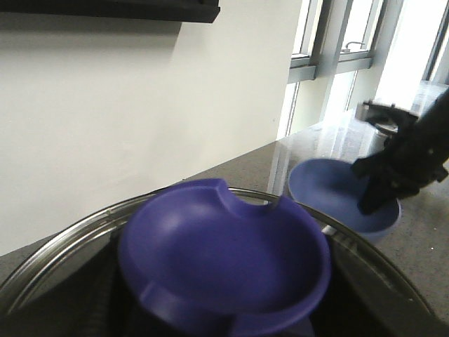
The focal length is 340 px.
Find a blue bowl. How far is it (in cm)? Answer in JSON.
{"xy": [219, 265], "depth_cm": 10.3}
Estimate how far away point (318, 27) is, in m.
1.515
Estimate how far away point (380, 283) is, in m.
0.083
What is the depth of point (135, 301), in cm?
8.4
